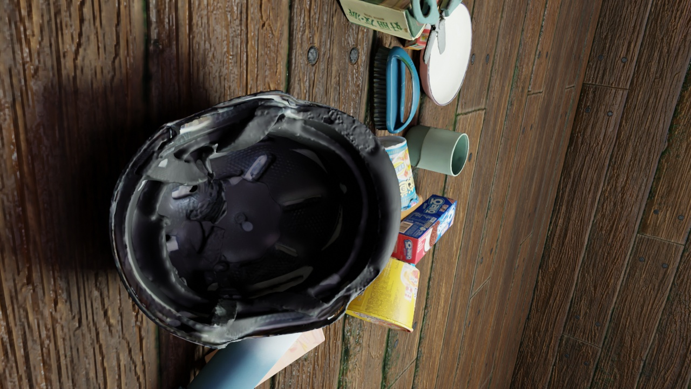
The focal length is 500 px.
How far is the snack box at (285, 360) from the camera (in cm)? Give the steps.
Opposite edges: (205, 361), (325, 336)
Physical size across the line of sight: about 16.7 cm
Size in pixels = sqrt((325 - 205)^2 + (361 - 336)^2) = 123 px
Depth = focal length * physical size / size in pixels = 500 * 16.7 / 123 = 67.9 cm
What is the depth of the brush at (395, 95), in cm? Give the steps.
Opposite edges: (396, 46), (396, 133)
Physical size across the line of sight: about 14.1 cm
Size in pixels = 133 - 46 = 87 px
Depth = focal length * physical size / size in pixels = 500 * 14.1 / 87 = 81.0 cm
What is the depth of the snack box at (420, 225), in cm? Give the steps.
Opposite edges: (449, 198), (394, 257)
Physical size across the line of sight: about 15.6 cm
Size in pixels = sqrt((449 - 394)^2 + (257 - 198)^2) = 81 px
Depth = focal length * physical size / size in pixels = 500 * 15.6 / 81 = 96.3 cm
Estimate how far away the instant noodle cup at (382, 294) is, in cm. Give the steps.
Opposite edges: (345, 311), (412, 330)
Physical size across the line of sight: about 12.7 cm
Size in pixels = sqrt((412 - 345)^2 + (330 - 311)^2) = 70 px
Depth = focal length * physical size / size in pixels = 500 * 12.7 / 70 = 90.7 cm
